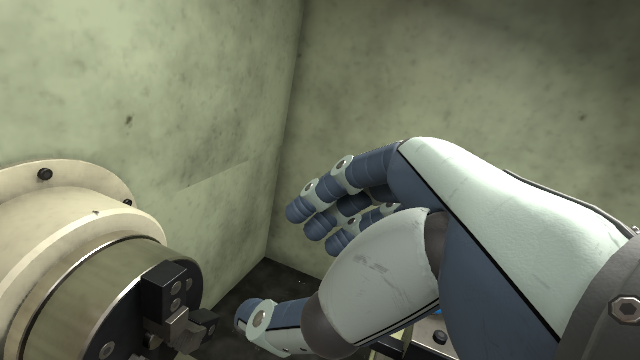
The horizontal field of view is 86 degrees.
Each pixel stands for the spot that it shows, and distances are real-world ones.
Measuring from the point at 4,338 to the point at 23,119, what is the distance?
0.181 m

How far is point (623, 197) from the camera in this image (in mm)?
628

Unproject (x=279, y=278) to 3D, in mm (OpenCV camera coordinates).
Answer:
(-107, 259, 900)

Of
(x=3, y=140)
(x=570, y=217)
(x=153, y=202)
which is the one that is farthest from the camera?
(x=153, y=202)

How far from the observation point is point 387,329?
8.3 cm

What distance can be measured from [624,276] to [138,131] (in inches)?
18.42

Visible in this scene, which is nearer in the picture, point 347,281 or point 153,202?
point 347,281

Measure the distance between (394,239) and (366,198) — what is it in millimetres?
86

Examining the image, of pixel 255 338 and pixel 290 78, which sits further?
pixel 290 78

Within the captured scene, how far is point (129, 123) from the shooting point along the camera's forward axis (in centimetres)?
40.8

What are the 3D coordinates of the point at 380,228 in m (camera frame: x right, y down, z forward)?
(0.015, 0.012, 0.084)

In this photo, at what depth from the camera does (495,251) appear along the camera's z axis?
6.3 centimetres

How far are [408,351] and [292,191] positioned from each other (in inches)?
23.26

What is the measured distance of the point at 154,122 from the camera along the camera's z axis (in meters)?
0.443

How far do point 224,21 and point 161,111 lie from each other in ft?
0.562

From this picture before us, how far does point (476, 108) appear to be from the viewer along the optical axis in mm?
671

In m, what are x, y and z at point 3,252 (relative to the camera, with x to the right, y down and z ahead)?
(-0.243, 0.056, 0.262)

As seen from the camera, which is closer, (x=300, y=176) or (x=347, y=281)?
(x=347, y=281)

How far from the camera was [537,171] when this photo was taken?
0.665 metres

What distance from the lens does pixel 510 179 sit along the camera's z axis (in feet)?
0.267

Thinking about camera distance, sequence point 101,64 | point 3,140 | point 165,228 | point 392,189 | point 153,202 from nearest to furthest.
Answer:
point 392,189
point 3,140
point 101,64
point 153,202
point 165,228

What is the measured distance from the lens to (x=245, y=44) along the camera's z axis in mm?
576

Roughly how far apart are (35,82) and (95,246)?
155 millimetres
